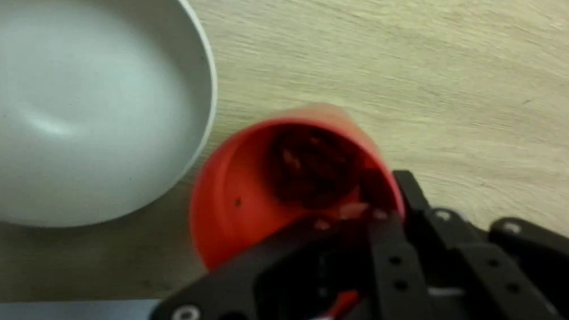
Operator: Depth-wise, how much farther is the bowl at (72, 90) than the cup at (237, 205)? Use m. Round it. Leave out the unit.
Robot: 0.08
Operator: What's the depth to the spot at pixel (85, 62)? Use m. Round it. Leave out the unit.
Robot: 0.25
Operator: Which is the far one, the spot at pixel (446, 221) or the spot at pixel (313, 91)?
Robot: spot at pixel (313, 91)
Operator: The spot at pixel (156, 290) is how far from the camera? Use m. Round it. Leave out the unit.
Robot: 0.34
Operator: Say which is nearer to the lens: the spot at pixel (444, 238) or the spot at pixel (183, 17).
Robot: spot at pixel (444, 238)
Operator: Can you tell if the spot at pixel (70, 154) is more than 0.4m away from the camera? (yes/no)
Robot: No
